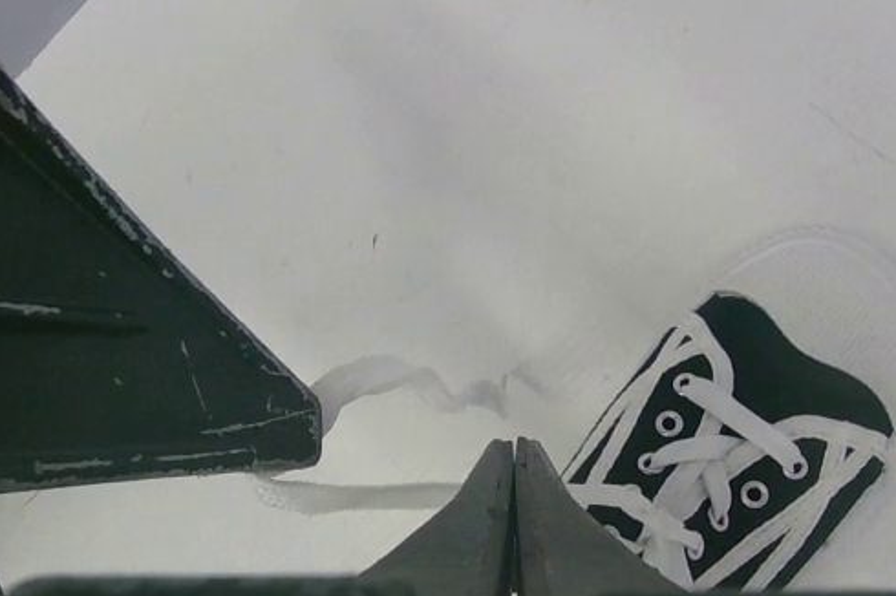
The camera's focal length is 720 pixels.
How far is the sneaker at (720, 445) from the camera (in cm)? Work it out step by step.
Real size ≈ 7.9 cm
Opposite edges: (634, 378), (831, 532)
Size in the image = √((831 − 634)² + (532 − 378)²) = 250 px
Distance = focal length × real size / size in the image = 720 × 7.9 / 250 = 22.8 cm
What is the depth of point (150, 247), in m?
0.110
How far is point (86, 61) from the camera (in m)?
0.445
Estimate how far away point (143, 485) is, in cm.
35.9
